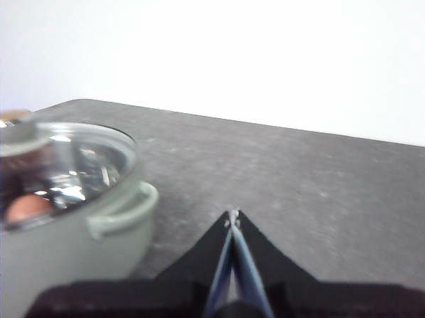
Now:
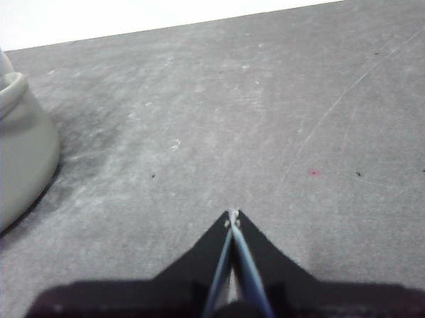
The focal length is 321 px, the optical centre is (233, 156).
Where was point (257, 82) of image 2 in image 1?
[332, 217]
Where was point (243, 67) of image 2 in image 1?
[321, 195]
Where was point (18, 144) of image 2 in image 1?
[131, 240]
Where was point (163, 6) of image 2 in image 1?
[258, 106]
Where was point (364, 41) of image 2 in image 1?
out of view
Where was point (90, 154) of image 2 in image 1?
[172, 245]
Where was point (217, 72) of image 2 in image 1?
[295, 192]
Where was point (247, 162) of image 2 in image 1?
hidden
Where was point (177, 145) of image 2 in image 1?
hidden
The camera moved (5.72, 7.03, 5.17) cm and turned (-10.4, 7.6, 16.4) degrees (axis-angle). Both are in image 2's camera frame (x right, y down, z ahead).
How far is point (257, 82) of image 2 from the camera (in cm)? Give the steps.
Same point in image 1: (332, 217)
Lens distortion: small
Corrected for the turn = (332, 217) rotated by (10.4, -7.6, -16.4) degrees = (291, 135)
Shift in y = 135 − 82 = 53 px
Pixels from centre = 135 − 156 = -21 px
Depth = (focal length × move down − pixels from centre × move ahead) / shift = (321 × 7.03 − (-21) × 5.17) / 53 = (2256.63 − (-108.57)) / 53 = 2365.2 / 53 = 44.6 cm
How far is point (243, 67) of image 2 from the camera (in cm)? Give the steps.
Same point in image 1: (321, 195)
Lens distortion: small
Corrected for the turn = (321, 195) rotated by (10.4, -7.6, -16.4) degrees = (276, 117)
Shift in y = 117 − 67 = 50 px
Pixels from centre = 117 − 156 = -39 px
Depth = (focal length × move down − pixels from centre × move ahead) / shift = (321 × 7.03 − (-39) × 5.17) / 50 = (2256.63 − (-201.63)) / 50 = 2458.26 / 50 = 49.2 cm
